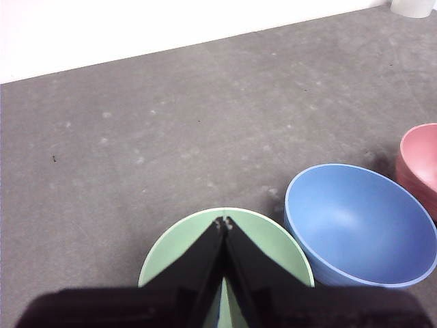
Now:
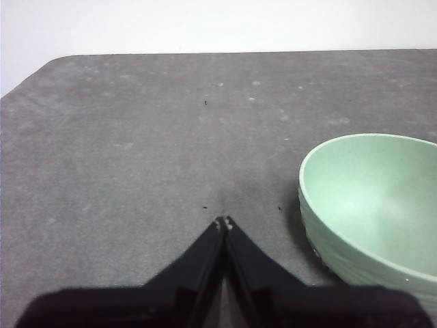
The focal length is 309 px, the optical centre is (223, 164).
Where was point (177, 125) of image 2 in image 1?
[25, 203]
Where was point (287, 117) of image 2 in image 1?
[142, 159]
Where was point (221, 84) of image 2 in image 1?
[68, 124]
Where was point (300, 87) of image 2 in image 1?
[152, 111]
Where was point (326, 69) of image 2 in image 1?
[176, 78]
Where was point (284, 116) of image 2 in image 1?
[139, 159]
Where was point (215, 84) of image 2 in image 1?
[61, 126]
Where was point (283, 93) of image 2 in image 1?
[136, 125]
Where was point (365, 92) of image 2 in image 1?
[212, 105]
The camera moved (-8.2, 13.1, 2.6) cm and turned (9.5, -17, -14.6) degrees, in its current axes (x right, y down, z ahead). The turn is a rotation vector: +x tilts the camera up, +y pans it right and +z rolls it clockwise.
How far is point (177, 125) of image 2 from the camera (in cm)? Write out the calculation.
Same point in image 1: (25, 203)
Lens distortion: small
Without the rotation = (25, 203) rotated by (-9.5, 17, 14.6) degrees = (124, 212)
Parallax in y = 212 − 125 = 87 px
Pixels from centre = 212 − 164 = 48 px
Depth = (focal length × move down − pixels from centre × move ahead) ÷ parallax = (309 × 13.1 − 48 × 2.6) ÷ 87 = (4047.9 − 124.8) ÷ 87 = 3923.1 ÷ 87 = 45.1 cm
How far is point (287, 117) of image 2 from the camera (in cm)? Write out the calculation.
Same point in image 1: (142, 159)
Lens distortion: small
Without the rotation = (142, 159) rotated by (-9.5, 17, 14.6) degrees = (232, 201)
Parallax in y = 201 − 117 = 84 px
Pixels from centre = 201 − 164 = 37 px
Depth = (focal length × move down − pixels from centre × move ahead) ÷ parallax = (309 × 13.1 − 37 × 2.6) ÷ 84 = (4047.9 − 96.2) ÷ 84 = 3951.7 ÷ 84 = 47.0 cm
